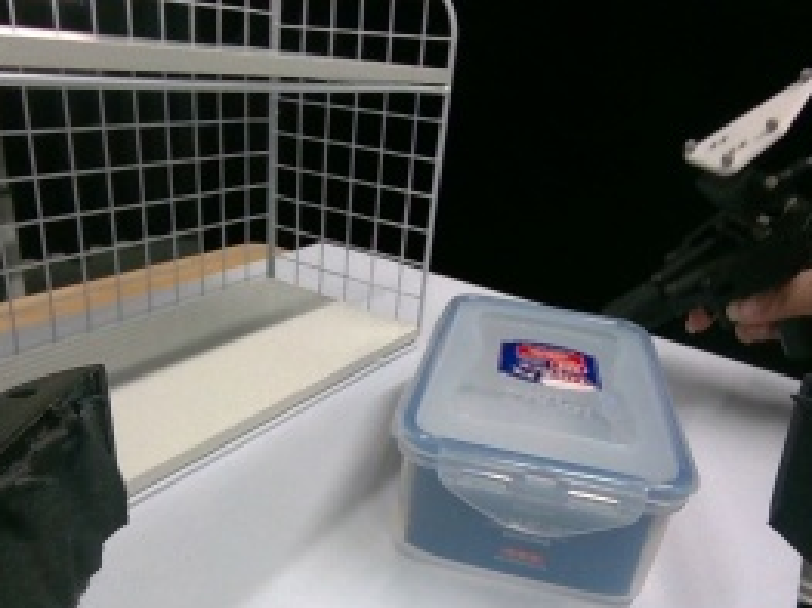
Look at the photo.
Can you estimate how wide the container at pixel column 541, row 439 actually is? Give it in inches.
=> 5 in
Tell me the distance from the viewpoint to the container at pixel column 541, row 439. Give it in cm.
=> Roughly 29 cm.
